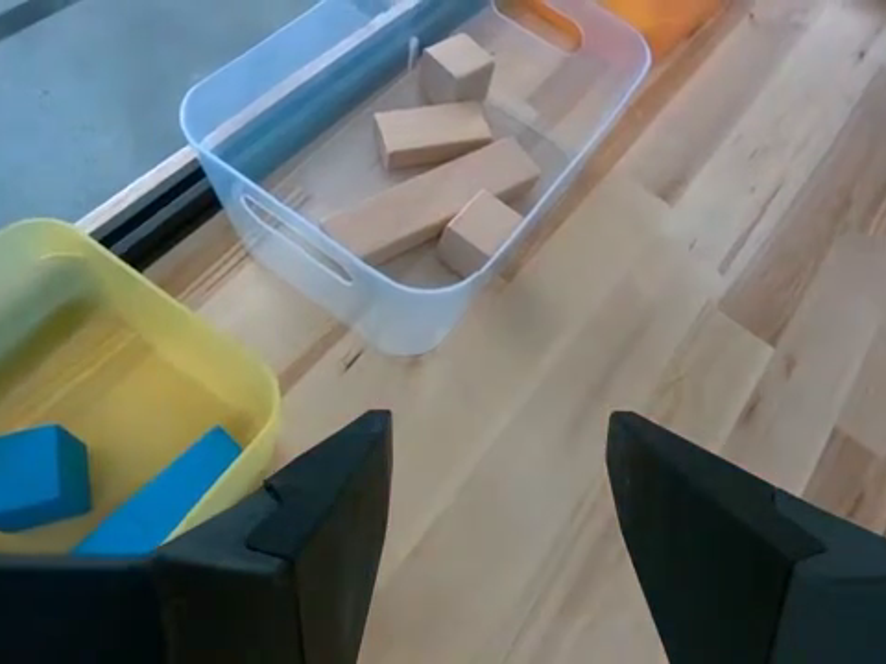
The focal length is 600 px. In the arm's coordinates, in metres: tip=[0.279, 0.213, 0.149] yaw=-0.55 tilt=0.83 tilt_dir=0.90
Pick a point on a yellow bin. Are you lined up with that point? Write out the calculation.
Yellow bin: pixel (65, 399)
Spot straight below the gripper: (431, 555)
Gap right in the image ≈ -0.160 m
Gap up in the image ≈ 0.059 m
Image right, in the arm's axes = (cos(yaw), sin(yaw)) = (cos(-0.55), sin(-0.55)) = (0.853, -0.523)
Image up, in the arm's axes = (-sin(yaw), cos(yaw)) = (0.523, 0.853)
Move = gap right * image right + gap up * image up = -0.160 * (0.853, -0.523) + 0.059 * (0.523, 0.853) = (-0.106, 0.134) m
Target = tip + move = (0.279, 0.213) + (-0.106, 0.134) = (0.173, 0.347) m
Distance to move = sqrt((-0.106)^2 + 0.134^2) = 0.171 m
Lined up (within 0.02 m)? 0.171 >= 0.02, so no
